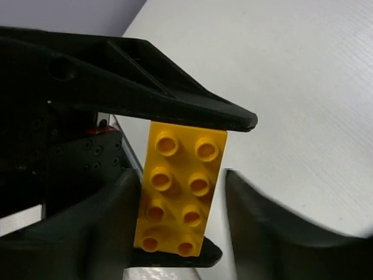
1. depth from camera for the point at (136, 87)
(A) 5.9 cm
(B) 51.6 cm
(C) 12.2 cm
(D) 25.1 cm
C
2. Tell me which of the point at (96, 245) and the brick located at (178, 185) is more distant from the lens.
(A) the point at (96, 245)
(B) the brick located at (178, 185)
B
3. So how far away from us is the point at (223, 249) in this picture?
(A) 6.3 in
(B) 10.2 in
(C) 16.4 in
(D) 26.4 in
C
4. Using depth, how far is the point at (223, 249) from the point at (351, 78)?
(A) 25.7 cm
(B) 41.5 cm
A
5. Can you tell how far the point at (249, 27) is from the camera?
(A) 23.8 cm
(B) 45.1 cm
B
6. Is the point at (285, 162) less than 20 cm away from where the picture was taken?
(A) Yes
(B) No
B
